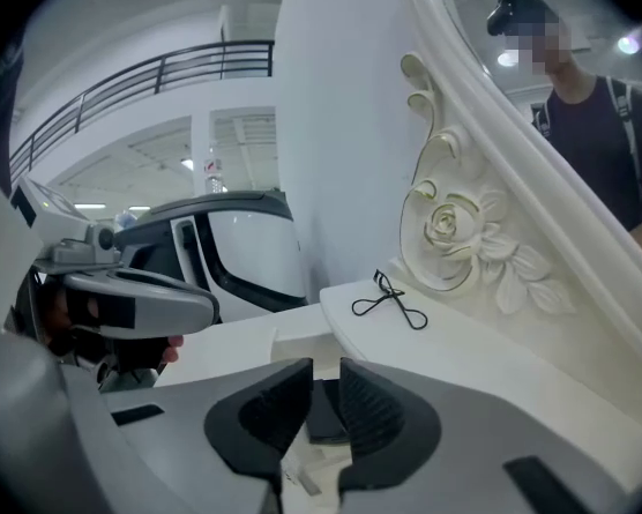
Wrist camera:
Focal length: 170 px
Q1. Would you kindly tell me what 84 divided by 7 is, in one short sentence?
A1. 84 divided by 7 is 12.

Q2. How much distance separates the camera from the black eyelash curler at pixel 392,295 (mm)?
A2. 203 mm

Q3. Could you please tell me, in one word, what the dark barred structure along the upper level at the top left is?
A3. Railing

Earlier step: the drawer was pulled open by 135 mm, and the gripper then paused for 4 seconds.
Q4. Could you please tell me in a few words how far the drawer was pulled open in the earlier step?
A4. 135 mm

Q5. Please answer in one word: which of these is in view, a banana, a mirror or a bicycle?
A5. Mirror

Q6. What depth does the camera see pixel 395,232 at (mm)?
A6. 312 mm

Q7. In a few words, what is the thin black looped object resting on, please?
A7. A white surface

